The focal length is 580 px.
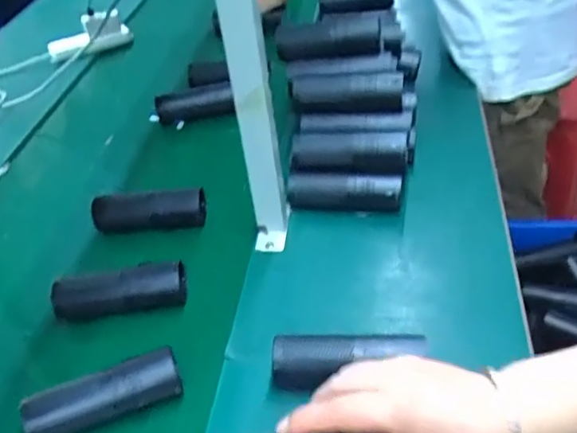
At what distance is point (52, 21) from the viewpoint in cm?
145.3

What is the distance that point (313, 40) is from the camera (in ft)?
3.134

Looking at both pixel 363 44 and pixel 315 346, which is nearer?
pixel 315 346

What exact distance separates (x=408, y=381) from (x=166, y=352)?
34.9 cm

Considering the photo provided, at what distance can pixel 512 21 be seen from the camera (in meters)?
1.087

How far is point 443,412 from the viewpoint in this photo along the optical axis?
339 mm

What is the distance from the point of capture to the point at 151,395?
62.9 cm

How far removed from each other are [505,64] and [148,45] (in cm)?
83.5

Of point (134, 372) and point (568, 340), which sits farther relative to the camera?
point (568, 340)

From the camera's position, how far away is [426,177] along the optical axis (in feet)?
3.374

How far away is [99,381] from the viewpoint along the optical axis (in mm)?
635

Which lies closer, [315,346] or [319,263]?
[315,346]

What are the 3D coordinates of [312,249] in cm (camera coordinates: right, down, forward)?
(3.3, 4.7, 81.6)

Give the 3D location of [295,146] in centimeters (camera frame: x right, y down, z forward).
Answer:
(1.0, -10.4, 85.3)

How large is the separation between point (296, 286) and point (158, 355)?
20.8 centimetres

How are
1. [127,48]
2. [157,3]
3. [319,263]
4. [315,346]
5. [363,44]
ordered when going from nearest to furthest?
[315,346], [319,263], [363,44], [157,3], [127,48]

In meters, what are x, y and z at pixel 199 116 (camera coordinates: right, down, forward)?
(-0.173, -0.195, 1.128)

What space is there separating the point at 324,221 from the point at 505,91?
53.5 centimetres

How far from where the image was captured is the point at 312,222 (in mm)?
866

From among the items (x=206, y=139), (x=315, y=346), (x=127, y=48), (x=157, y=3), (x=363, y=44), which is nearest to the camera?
(x=315, y=346)

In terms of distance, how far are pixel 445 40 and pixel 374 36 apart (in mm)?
316

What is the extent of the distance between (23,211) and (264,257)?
48.5cm

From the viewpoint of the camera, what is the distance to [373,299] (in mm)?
739
